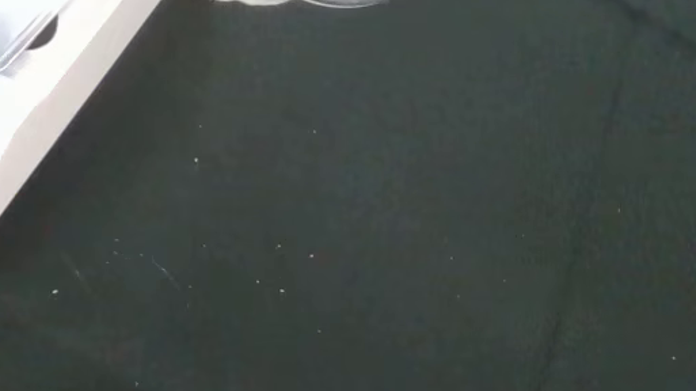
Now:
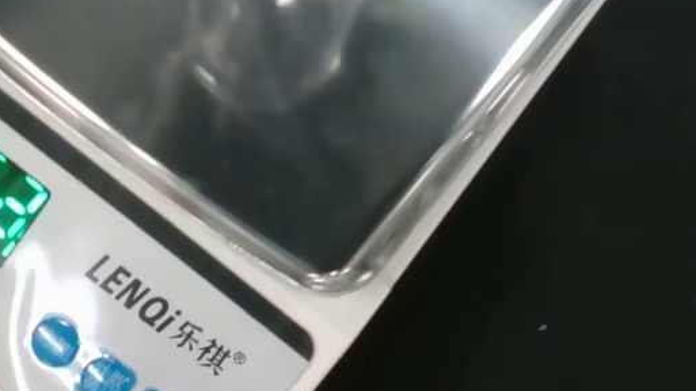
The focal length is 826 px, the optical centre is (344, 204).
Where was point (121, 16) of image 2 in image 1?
out of view
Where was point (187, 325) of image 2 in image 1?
out of view
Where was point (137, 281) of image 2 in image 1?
out of view
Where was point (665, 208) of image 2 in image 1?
[273, 76]
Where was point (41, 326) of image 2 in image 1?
out of view
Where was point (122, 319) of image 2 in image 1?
out of view
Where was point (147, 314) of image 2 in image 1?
out of view
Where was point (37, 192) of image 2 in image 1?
out of view
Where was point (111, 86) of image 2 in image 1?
out of view
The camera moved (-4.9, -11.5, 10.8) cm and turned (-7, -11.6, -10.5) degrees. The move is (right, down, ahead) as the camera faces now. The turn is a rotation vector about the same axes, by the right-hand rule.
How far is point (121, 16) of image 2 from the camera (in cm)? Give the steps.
Match in image 1: out of view, so can't triangulate
Depth: about 19.6 cm
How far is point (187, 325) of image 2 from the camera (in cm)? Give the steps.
Match in image 1: out of view, so can't triangulate
Depth: about 20.9 cm
